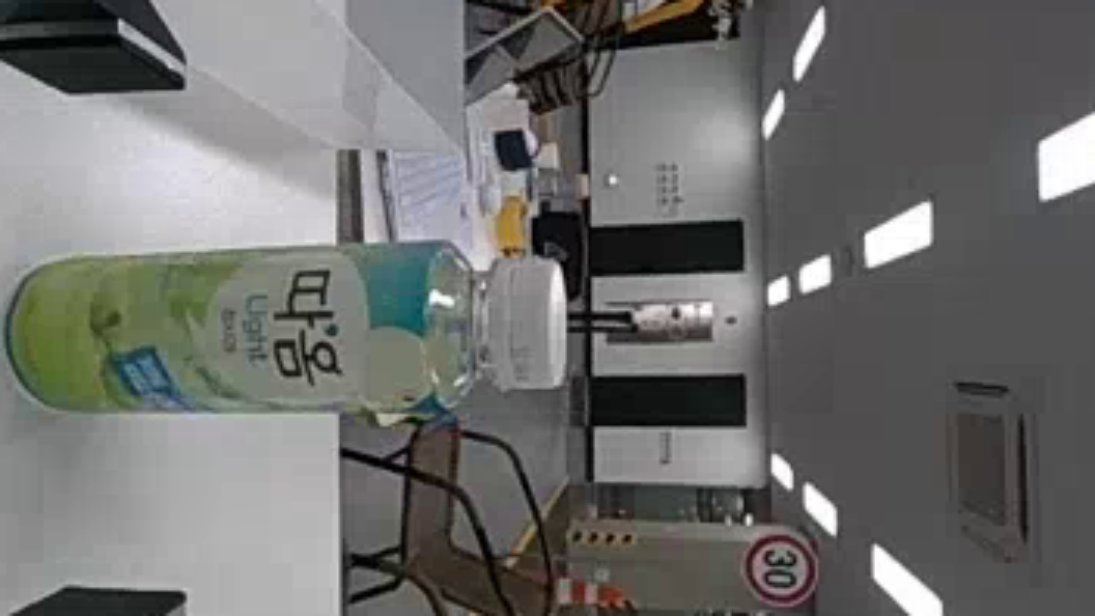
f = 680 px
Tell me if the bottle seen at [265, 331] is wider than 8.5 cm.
nope
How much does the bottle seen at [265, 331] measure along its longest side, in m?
0.180 m
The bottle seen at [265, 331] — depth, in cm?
20.1 cm
